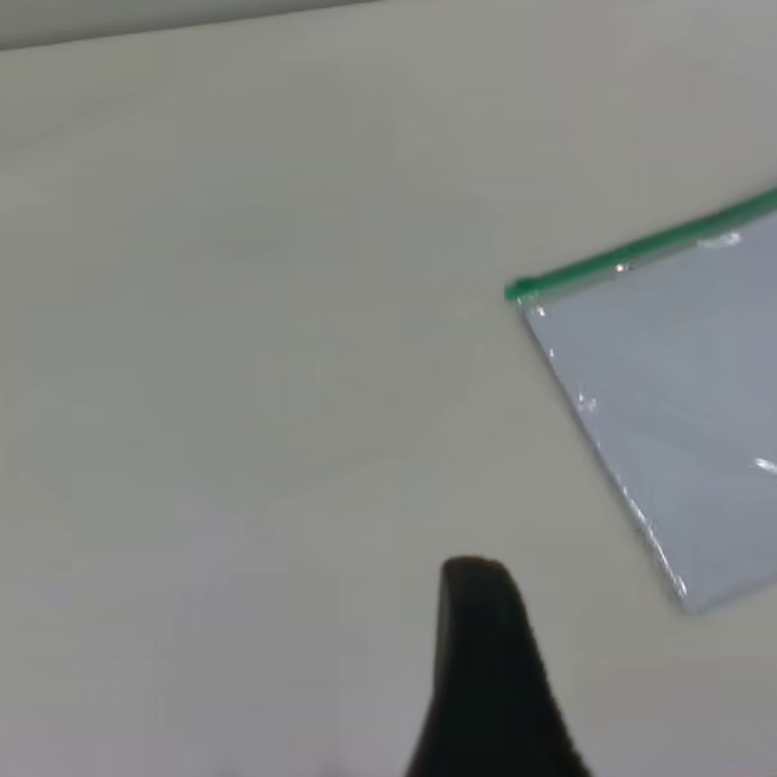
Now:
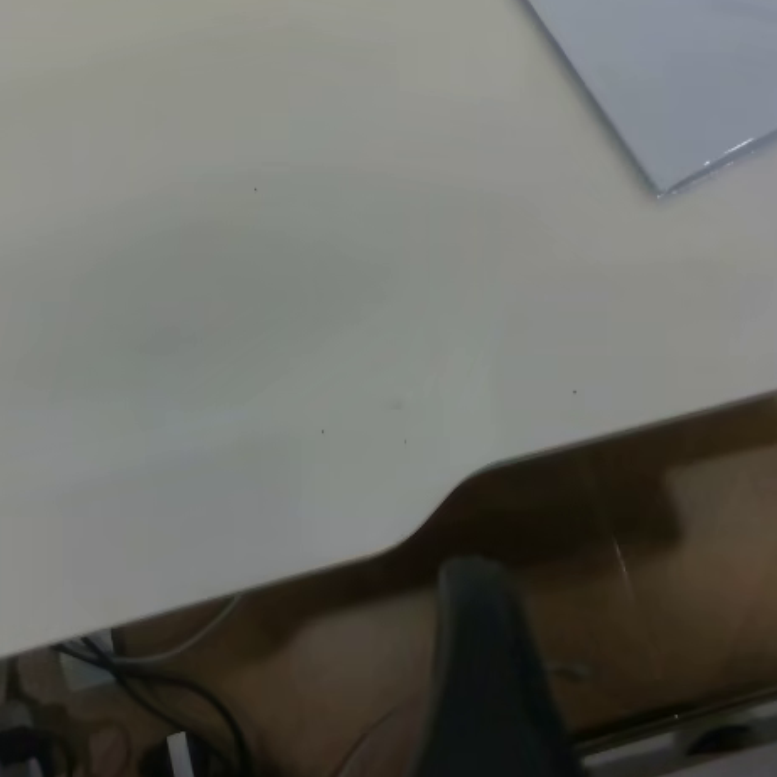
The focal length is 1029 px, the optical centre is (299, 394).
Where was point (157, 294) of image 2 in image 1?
[284, 652]
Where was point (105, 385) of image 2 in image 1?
[238, 725]
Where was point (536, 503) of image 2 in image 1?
hidden
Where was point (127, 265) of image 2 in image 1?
[263, 626]
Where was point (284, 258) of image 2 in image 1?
[384, 633]
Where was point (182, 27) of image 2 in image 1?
[321, 435]
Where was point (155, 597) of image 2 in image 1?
out of view
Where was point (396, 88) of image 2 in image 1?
[482, 501]
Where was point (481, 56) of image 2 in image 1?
[549, 481]
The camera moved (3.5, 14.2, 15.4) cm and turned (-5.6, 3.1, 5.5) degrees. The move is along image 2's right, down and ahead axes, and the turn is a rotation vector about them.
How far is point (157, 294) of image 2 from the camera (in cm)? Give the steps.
Match in image 1: (284, 652)
Lens distortion: small
With the camera's turn undone = (284, 652) rotated by (5.6, -3.1, -5.5) degrees = (249, 551)
Disparity in y = 551 - 294 = 257 px
Pixels from centre = 551 - 394 = 157 px
Depth = (focal length * move down - pixels from centre * move ahead) / disparity = (1029 * 14.2 - 157 * 15.4) / 257 = (14611.8 - 2417.8) / 257 = 12194 / 257 = 47.4 cm
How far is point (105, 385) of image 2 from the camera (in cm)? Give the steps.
Match in image 1: (238, 725)
Lens distortion: small
With the camera's turn undone = (238, 725) rotated by (5.6, -3.1, -5.5) degrees = (211, 625)
Disparity in y = 625 - 385 = 240 px
Pixels from centre = 625 - 394 = 231 px
Depth = (focal length * move down - pixels from centre * move ahead) / disparity = (1029 * 14.2 - 231 * 15.4) / 240 = (14611.8 - 3557.4) / 240 = 11054.4 / 240 = 46.1 cm
